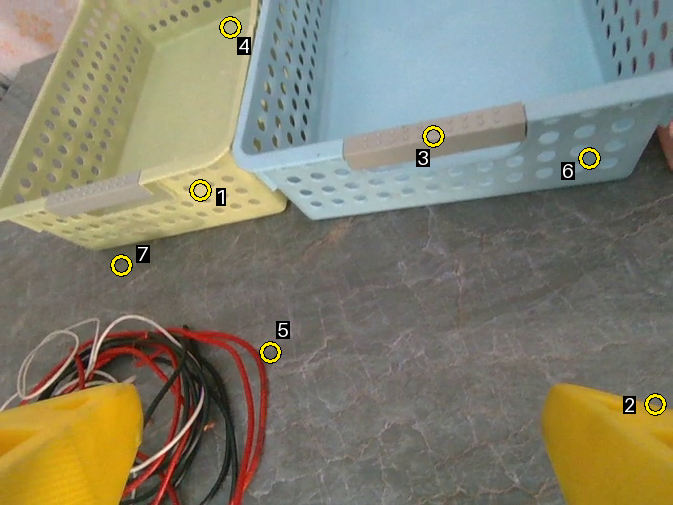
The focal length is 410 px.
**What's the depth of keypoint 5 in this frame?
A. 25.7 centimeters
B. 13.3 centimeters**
A

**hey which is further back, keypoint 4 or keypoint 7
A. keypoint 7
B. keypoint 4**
B

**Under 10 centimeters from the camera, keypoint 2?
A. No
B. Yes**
A

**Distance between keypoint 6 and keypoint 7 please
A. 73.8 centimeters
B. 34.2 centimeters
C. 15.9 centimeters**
B

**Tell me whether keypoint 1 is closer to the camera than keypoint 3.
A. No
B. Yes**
A

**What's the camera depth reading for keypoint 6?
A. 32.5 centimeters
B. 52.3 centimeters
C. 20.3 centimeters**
C

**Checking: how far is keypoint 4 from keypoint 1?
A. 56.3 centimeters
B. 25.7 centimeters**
B

